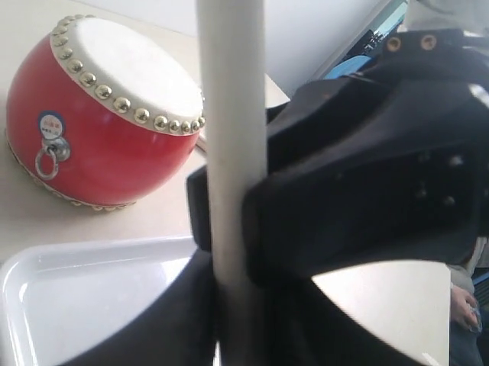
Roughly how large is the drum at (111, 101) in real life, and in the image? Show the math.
True size ≈ 14.2 cm
Edge pixels: (42, 185), (158, 46)
Size in pixels = √((158 − 42)² + (185 − 46)²) = 181 px
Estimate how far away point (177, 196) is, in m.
0.378
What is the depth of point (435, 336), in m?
0.536
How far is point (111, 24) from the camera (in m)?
0.293
